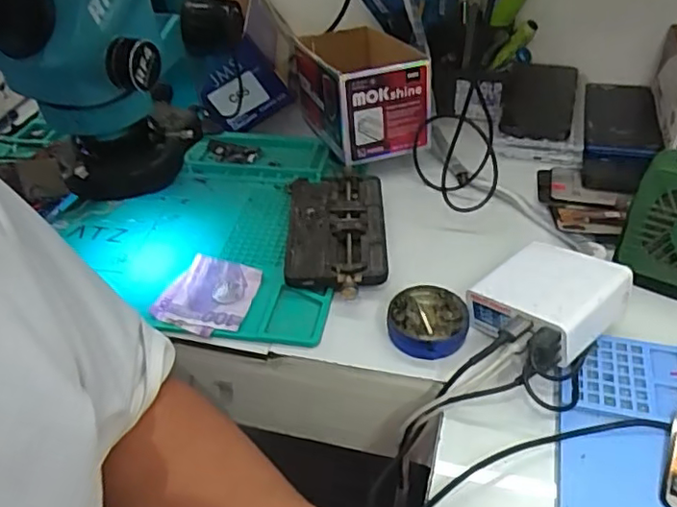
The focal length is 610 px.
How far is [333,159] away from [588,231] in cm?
26.2

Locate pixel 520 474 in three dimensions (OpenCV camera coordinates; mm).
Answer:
(119, 144, 399)

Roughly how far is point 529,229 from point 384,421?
22.1cm

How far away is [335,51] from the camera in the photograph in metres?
0.718

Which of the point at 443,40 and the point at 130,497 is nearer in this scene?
the point at 130,497

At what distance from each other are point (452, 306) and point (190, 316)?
8.24 inches

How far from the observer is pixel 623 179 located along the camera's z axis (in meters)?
0.587

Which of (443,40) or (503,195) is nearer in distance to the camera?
(503,195)

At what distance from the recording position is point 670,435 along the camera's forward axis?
391 millimetres

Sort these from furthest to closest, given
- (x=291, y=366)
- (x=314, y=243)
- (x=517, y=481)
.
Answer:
(x=314, y=243) → (x=291, y=366) → (x=517, y=481)

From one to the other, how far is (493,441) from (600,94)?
49.2cm

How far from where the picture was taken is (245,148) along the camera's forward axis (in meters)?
0.682

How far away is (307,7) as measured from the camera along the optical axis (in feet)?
2.517

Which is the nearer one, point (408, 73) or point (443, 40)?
point (408, 73)

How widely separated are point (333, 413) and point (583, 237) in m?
0.262

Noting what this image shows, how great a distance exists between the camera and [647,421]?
399mm

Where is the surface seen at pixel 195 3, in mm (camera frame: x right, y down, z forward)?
(-120, -210, 514)

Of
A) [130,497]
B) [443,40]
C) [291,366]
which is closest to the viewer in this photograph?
[130,497]

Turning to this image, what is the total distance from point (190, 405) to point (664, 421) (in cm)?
30.8

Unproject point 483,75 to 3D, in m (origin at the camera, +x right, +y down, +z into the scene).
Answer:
(0.161, -0.198, 0.681)

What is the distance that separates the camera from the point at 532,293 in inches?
17.17

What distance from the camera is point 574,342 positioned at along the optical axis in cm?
41.9

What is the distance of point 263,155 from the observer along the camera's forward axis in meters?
0.690
